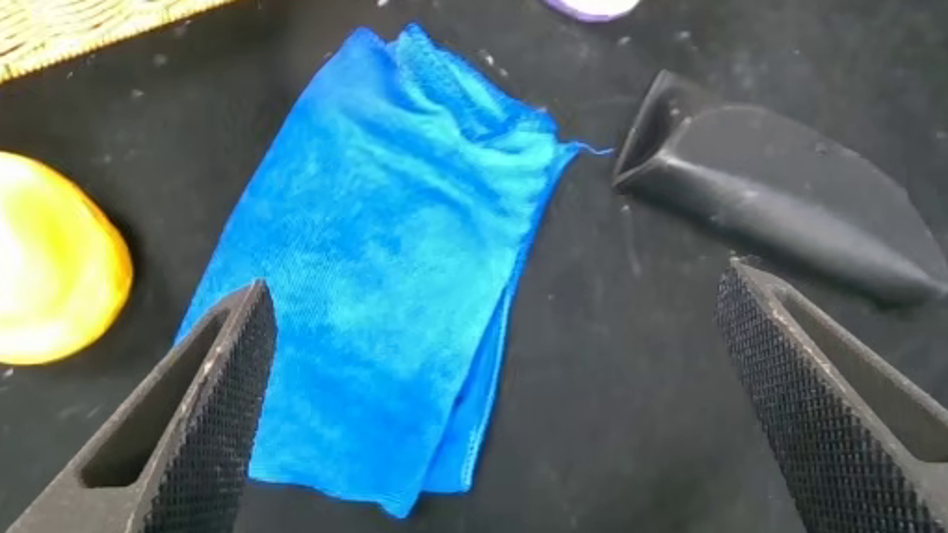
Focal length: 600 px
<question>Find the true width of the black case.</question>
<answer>approximately 66 millimeters</answer>
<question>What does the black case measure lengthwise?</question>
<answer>approximately 172 millimeters</answer>
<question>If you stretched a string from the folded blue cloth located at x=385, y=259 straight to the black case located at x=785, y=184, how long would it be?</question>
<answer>approximately 190 millimeters</answer>
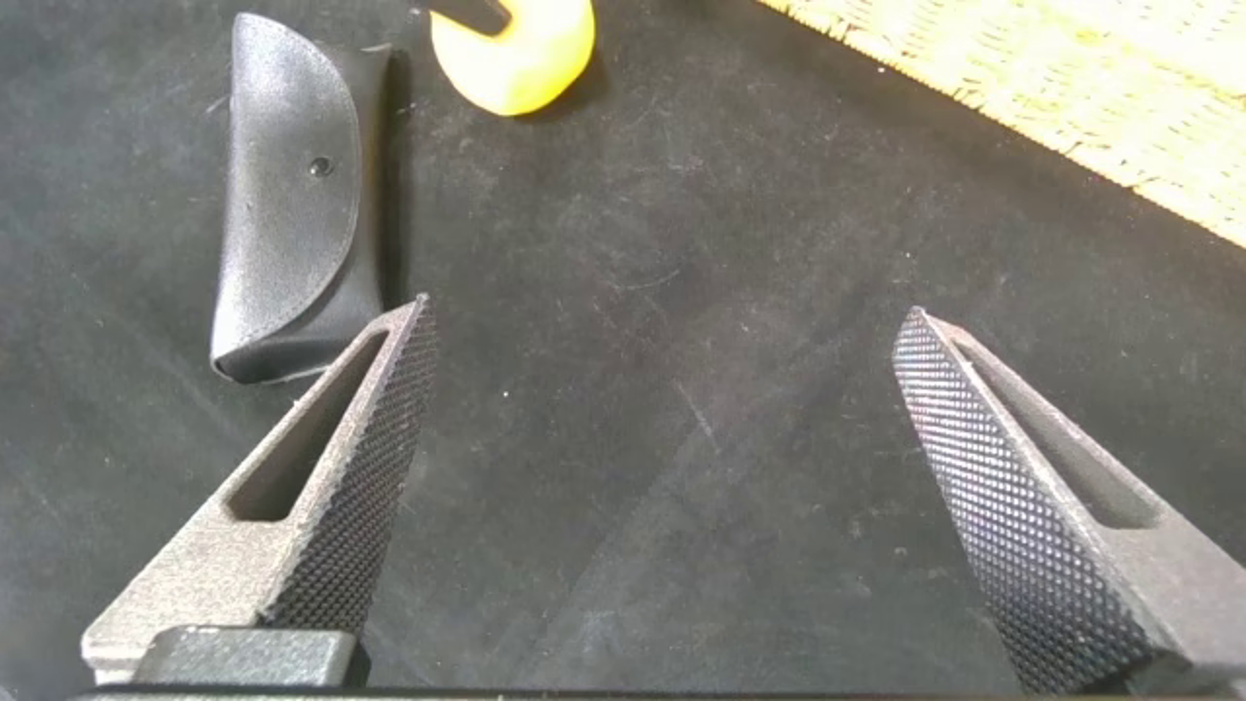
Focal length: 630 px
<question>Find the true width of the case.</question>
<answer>approximately 64 millimeters</answer>
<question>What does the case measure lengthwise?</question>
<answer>approximately 157 millimeters</answer>
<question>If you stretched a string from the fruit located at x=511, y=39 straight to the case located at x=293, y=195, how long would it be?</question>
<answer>approximately 116 millimeters</answer>
